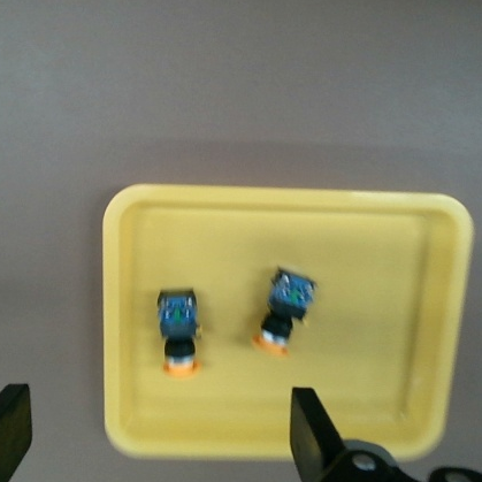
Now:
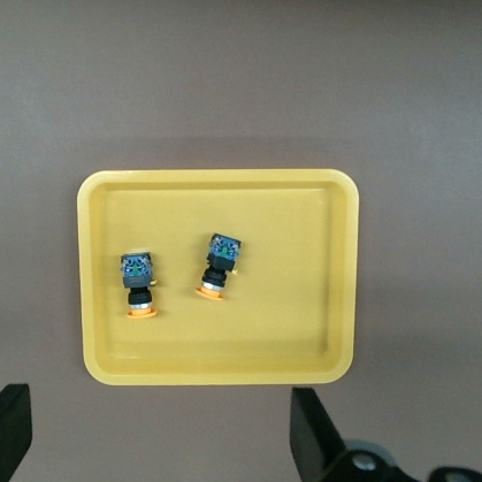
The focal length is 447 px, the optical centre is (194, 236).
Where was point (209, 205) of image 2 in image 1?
[275, 231]
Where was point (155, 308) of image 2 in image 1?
[198, 362]
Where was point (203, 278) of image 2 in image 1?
[262, 326]
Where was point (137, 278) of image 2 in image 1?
[179, 326]
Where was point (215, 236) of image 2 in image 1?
[282, 273]
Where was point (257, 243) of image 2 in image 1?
[331, 282]
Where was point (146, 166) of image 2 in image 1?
[195, 177]
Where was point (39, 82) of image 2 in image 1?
[54, 56]
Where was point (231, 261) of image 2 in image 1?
[302, 308]
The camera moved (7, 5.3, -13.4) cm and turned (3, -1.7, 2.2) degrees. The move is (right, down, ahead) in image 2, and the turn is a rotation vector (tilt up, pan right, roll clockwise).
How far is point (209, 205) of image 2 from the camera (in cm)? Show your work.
In image 1: (275, 231)
Lens distortion: small
Corrected for the turn = (275, 231) rotated by (-3, 1.7, -2.2) degrees = (289, 251)
Parallax in x = 289 − 209 = 80 px
Pixels from centre = 289 − 194 = 95 px
Depth = (focal length × move right − pixels from centre × move ahead) / parallax = (447 × 7 − 95 × (-13.4)) / 80 = (3129 − (-1273)) / 80 = 4402 / 80 = 55.0 cm
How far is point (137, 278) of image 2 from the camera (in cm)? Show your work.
In image 1: (179, 326)
Lens distortion: small
Corrected for the turn = (179, 326) rotated by (-3, 1.7, -2.2) degrees = (196, 351)
Parallax in y = 351 − 278 = 73 px
Pixels from centre = 351 − 236 = 115 px
Depth = (focal length × move down − pixels from centre × move ahead) / parallax = (447 × 5.3 − 115 × (-13.4)) / 73 = (2369.1 − (-1541)) / 73 = 3910.1 / 73 = 53.6 cm
